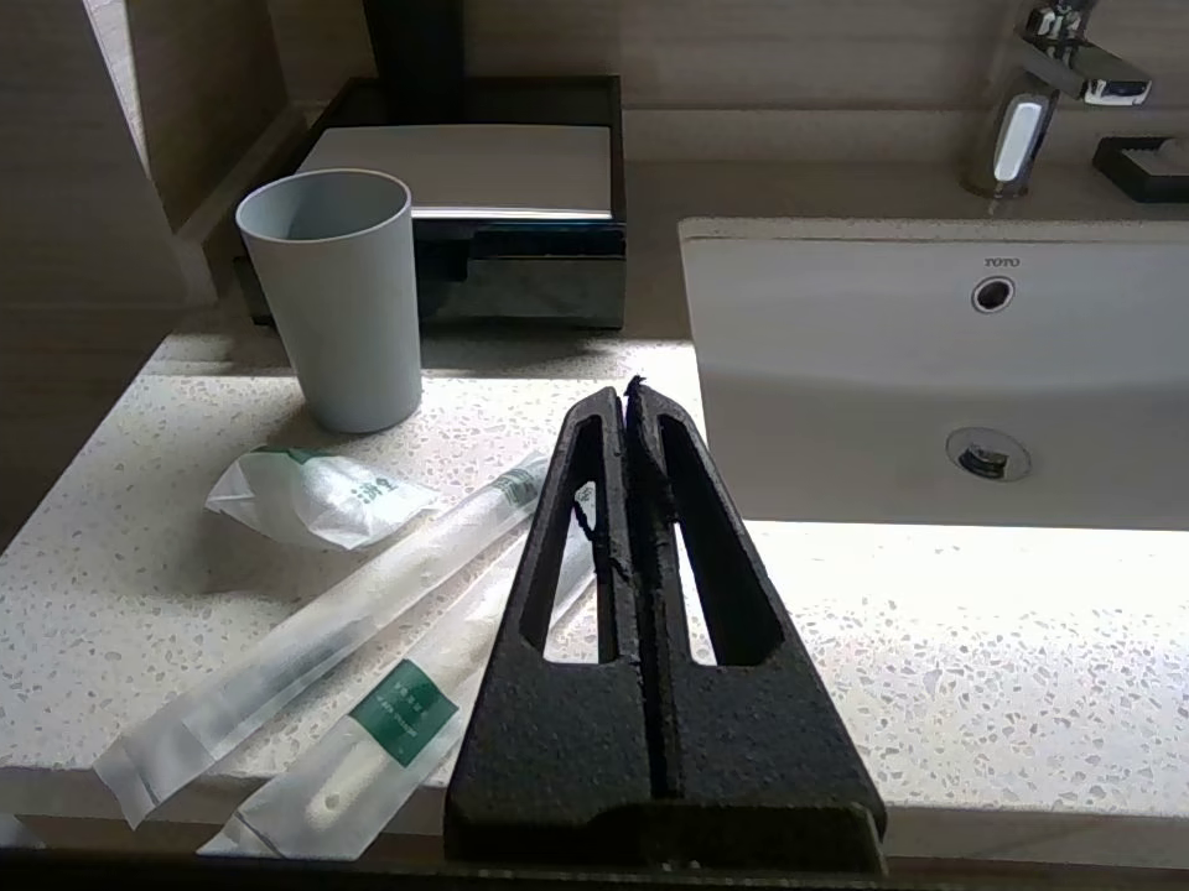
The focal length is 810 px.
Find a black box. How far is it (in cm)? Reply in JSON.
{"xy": [496, 198], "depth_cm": 45.6}
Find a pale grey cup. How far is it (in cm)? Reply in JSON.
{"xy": [338, 297], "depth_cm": 35.0}
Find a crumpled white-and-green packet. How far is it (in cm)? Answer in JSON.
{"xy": [322, 494], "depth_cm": 33.4}
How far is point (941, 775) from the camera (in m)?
0.274
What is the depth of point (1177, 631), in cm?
31.0
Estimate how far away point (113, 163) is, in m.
0.438
